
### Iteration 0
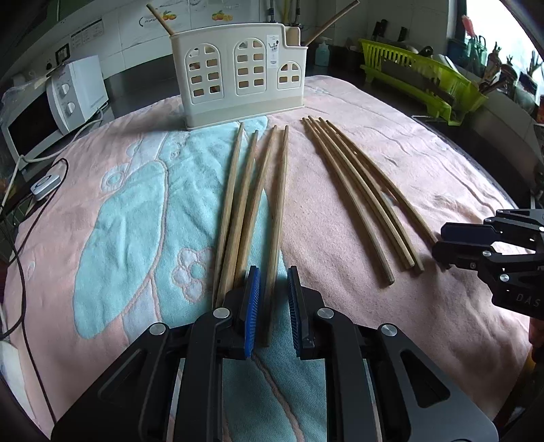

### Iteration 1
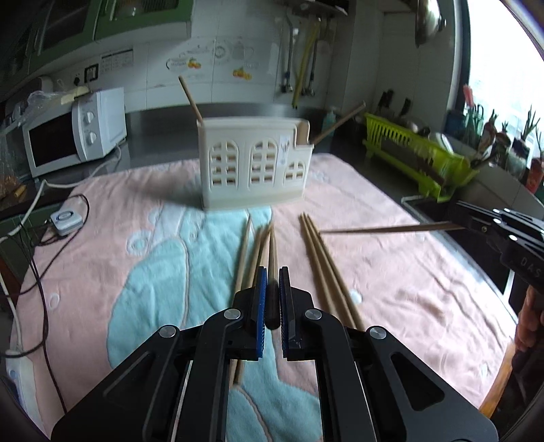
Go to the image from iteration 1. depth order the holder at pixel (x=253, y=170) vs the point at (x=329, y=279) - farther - the holder at pixel (x=253, y=170)
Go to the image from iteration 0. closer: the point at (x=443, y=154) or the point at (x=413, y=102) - the point at (x=443, y=154)
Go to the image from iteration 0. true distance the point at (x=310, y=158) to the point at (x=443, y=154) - 24.1 centimeters
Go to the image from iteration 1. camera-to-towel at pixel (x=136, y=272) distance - 21.8 centimeters
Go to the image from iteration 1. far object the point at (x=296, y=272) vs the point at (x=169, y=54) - the point at (x=169, y=54)
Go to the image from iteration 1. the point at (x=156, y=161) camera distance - 52.5 centimeters
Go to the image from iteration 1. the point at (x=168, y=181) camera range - 40.9 centimeters
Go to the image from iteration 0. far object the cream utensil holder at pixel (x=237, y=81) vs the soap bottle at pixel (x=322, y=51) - the soap bottle
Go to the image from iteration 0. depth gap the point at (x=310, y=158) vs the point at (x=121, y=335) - 11.4 centimeters
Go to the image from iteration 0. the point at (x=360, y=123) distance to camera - 28.1 centimeters
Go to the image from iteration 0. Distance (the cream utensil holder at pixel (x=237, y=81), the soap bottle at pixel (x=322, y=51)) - 84.7 centimeters
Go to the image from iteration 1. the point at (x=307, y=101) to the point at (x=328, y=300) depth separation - 81.7 centimeters
